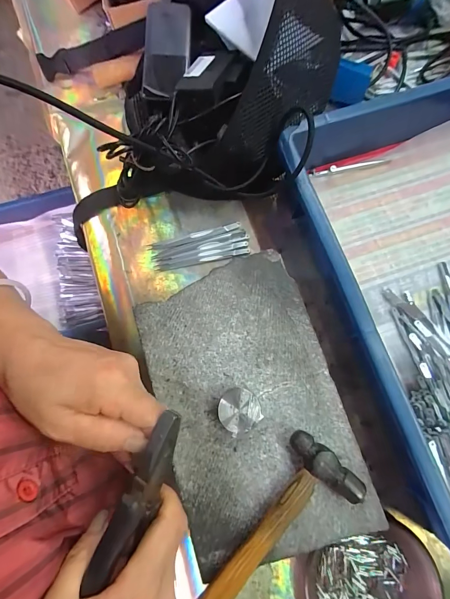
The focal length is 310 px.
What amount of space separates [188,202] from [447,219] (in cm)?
30.3

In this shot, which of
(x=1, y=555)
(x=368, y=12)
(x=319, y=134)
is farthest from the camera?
(x=368, y=12)

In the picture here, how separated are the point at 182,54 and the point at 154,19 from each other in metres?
0.061

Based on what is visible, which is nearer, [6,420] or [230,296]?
[6,420]

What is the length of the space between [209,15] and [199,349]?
1.138 feet

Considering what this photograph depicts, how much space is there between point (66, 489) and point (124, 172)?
301 mm

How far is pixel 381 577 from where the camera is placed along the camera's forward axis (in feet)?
0.920

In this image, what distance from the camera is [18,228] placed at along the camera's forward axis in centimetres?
65.2

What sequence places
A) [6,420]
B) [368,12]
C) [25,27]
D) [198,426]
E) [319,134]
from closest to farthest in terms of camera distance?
1. [6,420]
2. [198,426]
3. [319,134]
4. [368,12]
5. [25,27]

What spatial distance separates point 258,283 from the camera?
0.949 ft

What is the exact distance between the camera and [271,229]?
1.214 feet

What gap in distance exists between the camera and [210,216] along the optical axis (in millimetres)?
366

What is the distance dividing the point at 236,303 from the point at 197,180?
0.507 ft

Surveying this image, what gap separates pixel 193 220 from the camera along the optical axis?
362 millimetres

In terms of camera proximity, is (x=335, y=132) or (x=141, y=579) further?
(x=335, y=132)

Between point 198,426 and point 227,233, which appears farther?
point 227,233

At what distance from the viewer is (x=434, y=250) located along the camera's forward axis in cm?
35.3

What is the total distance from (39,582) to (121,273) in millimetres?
264

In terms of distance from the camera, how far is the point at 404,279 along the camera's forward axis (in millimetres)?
345

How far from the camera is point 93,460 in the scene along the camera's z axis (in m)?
0.246

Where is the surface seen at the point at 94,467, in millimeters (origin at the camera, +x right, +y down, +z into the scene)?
(-102, 131, 244)

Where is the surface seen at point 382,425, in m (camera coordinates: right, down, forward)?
(0.153, 0.123, 0.304)

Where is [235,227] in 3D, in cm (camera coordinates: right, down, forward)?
(1.2, -8.3, 35.8)
